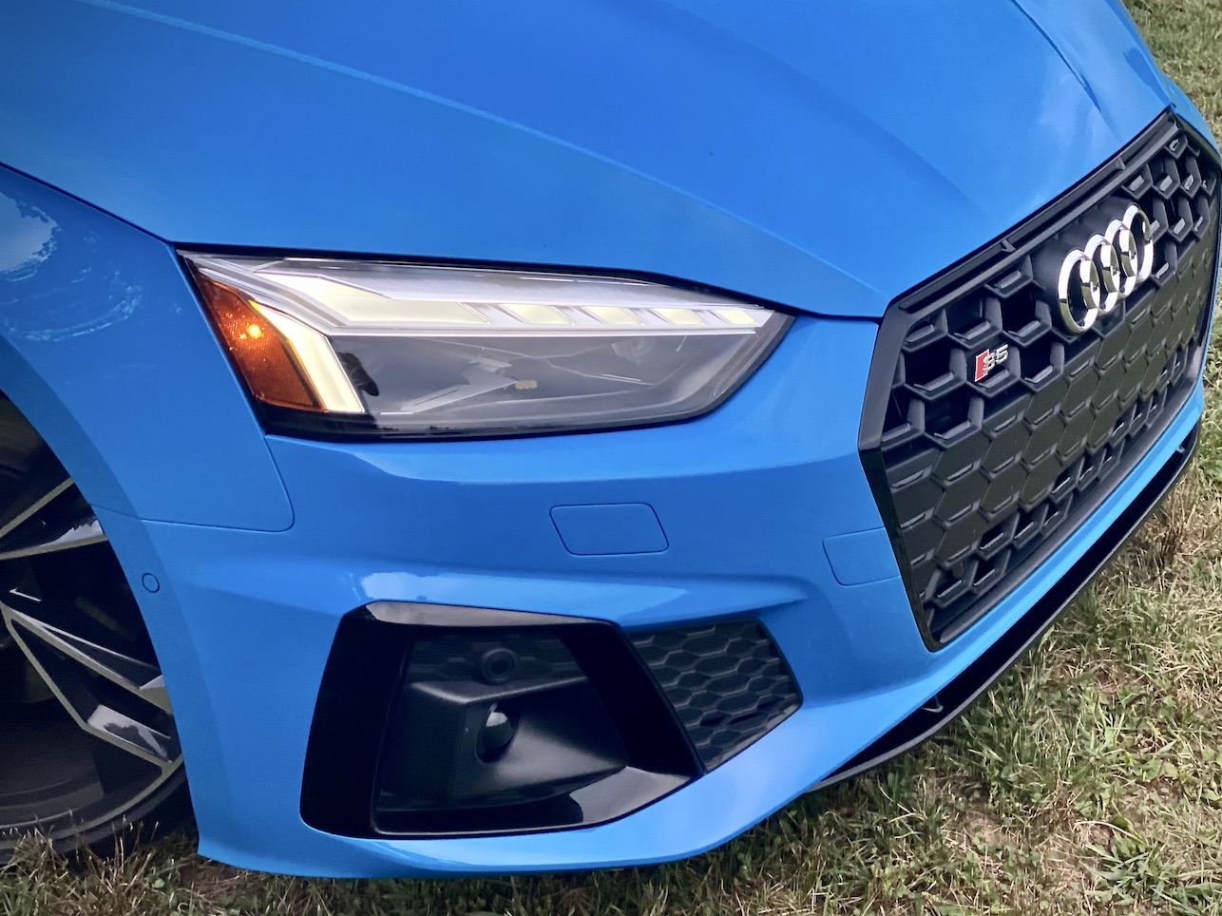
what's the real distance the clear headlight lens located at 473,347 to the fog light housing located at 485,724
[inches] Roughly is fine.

Close to 16 inches.

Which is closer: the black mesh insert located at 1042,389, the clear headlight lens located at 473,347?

Pretty sure it's the clear headlight lens.

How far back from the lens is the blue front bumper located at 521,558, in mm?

1458 millimeters, roughly.

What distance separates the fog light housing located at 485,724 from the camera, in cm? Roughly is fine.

I'd estimate 152 centimeters.

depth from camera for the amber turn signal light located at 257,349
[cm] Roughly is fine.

That's 142 centimeters.

